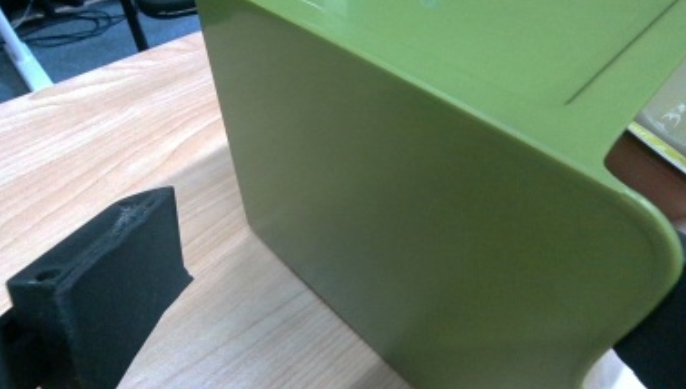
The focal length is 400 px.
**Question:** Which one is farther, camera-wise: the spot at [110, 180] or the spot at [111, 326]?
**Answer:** the spot at [110, 180]

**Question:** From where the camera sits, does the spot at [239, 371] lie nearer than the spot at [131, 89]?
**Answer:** yes

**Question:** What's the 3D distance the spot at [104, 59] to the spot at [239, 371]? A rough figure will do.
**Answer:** 160 centimeters

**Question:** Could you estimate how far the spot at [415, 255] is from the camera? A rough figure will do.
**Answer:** 11 centimeters

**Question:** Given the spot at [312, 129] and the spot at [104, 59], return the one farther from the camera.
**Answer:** the spot at [104, 59]

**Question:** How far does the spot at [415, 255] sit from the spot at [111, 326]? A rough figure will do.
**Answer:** 7 centimeters

